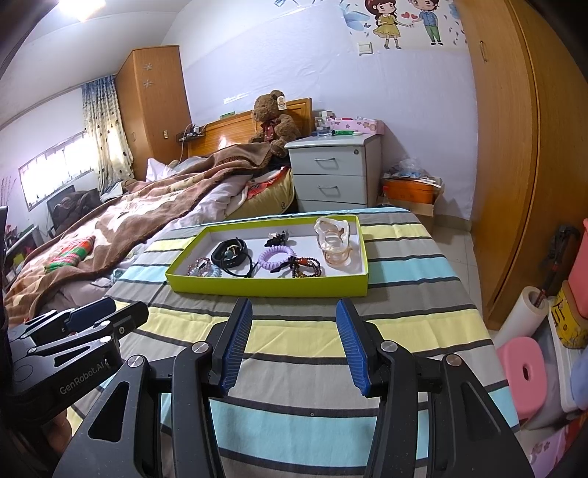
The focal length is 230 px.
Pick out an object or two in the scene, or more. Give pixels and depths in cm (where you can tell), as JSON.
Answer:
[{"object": "small black clip", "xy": [278, 238], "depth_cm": 36.2}, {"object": "striped tablecloth", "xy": [294, 331], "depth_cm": 22.7}, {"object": "lime-green tray", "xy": [272, 287], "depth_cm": 26.3}, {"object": "black band", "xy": [229, 254]}, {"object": "purple coil hair tie", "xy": [276, 256]}]

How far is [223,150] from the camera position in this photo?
4.009 ft

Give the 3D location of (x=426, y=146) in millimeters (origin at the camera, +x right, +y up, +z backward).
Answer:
(806, 602, -1090)

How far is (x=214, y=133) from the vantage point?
1820 mm

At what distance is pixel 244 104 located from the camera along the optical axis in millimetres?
1609

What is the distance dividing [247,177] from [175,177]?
2.079 ft

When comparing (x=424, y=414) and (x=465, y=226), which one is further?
(x=465, y=226)

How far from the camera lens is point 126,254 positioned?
578mm

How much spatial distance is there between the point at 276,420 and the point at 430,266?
264mm

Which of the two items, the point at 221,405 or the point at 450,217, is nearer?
the point at 221,405

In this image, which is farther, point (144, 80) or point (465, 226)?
point (144, 80)

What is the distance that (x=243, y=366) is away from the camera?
0.20 m

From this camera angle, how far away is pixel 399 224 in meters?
0.38

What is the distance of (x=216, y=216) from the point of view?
808 millimetres

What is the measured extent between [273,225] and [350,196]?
2.474 ft

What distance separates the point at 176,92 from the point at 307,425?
271.5cm

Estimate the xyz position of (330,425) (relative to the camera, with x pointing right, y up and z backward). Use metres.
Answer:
(0.030, -0.140, -0.136)

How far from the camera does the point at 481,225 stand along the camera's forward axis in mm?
840
